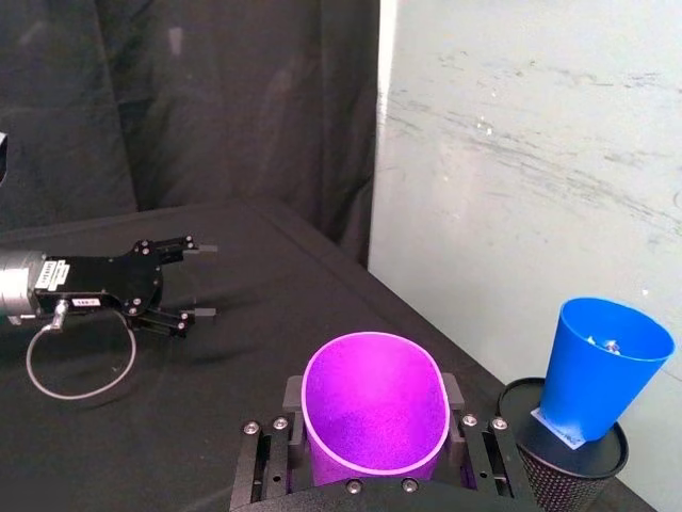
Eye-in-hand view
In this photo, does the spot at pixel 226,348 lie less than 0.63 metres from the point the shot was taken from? Yes
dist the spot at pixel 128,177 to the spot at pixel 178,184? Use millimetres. 91 millimetres
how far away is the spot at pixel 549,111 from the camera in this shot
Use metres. 0.62 metres
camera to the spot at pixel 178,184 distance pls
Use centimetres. 82 centimetres
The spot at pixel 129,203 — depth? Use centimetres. 78 centimetres
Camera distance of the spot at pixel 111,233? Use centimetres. 71 centimetres
